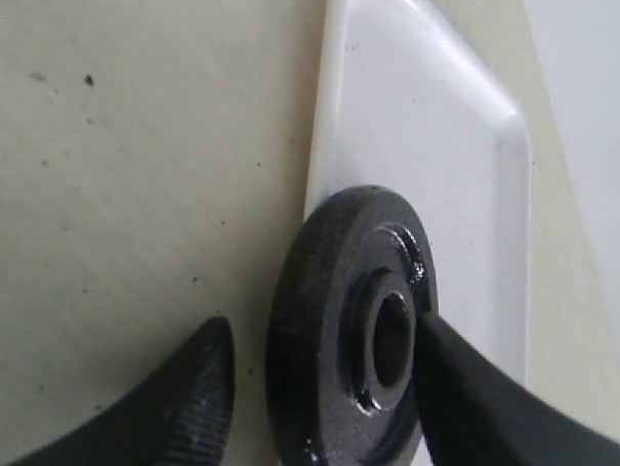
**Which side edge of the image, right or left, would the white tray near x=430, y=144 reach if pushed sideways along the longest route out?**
Left.

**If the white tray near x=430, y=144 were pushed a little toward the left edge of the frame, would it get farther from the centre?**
No.

